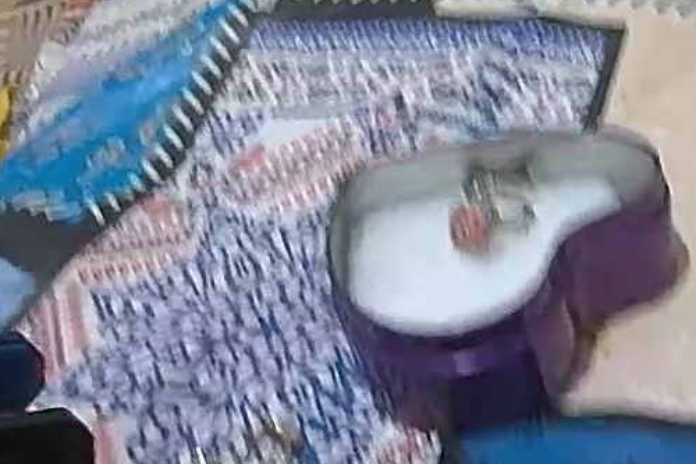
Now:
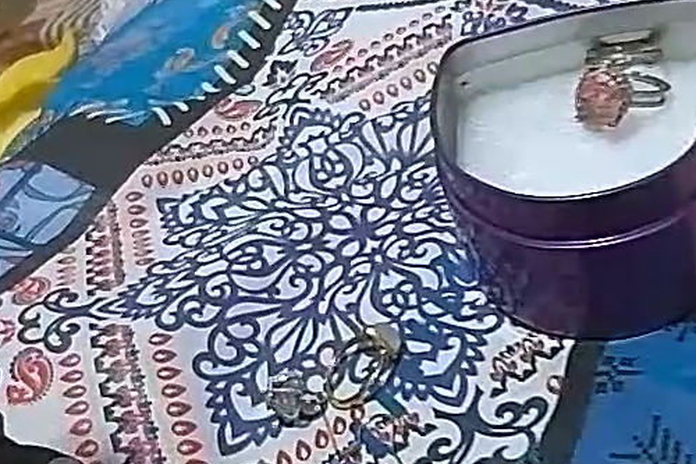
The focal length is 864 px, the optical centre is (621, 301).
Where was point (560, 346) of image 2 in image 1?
[431, 443]
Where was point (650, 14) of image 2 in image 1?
[521, 144]
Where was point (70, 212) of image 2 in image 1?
[15, 301]
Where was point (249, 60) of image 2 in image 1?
[173, 159]
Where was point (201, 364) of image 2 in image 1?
[132, 445]
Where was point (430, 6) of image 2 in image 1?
[334, 116]
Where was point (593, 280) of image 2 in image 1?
[456, 389]
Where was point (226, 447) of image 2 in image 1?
out of view
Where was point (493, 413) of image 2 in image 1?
out of view
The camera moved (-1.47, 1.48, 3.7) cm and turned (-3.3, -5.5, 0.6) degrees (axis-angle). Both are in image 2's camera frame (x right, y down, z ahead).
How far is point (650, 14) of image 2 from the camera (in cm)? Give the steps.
In image 1: (521, 144)
Lens distortion: too large to triangulate
Depth ≈ 22.9 cm
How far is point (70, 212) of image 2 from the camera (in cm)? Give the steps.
In image 1: (15, 301)
Lens distortion: too large to triangulate
Depth ≈ 22.7 cm
